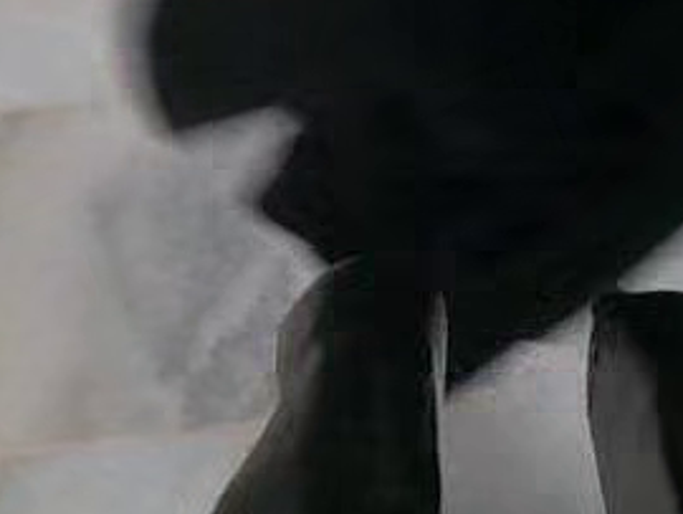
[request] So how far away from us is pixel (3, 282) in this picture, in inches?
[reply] 29.6 inches
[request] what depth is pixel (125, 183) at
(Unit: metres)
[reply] 0.774 metres
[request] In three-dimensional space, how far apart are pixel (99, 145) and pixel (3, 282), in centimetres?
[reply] 12.2 centimetres
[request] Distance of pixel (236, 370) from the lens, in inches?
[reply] 29.1 inches
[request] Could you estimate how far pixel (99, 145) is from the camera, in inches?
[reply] 30.8 inches
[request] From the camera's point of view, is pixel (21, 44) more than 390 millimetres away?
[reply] Yes
